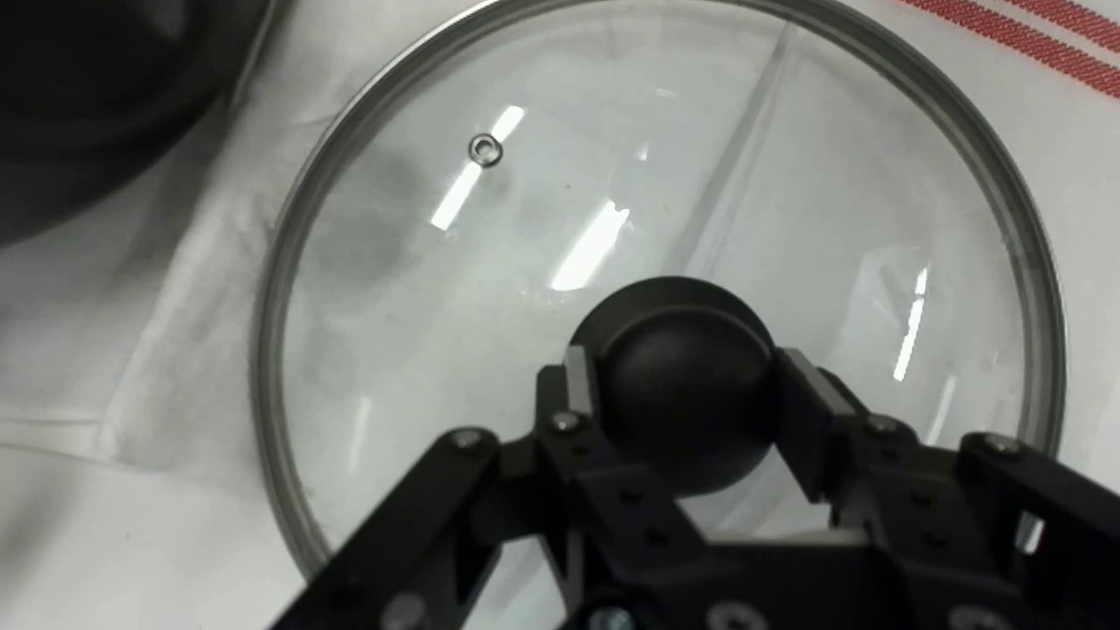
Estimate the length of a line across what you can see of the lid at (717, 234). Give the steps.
True size ≈ 22.9 cm
Edges: (258, 311), (1023, 184)
Size in the image = √((1023 - 258)² + (311 - 184)²) = 775 px
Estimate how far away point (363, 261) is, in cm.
21.1
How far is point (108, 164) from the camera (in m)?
0.186
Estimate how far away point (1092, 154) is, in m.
0.231
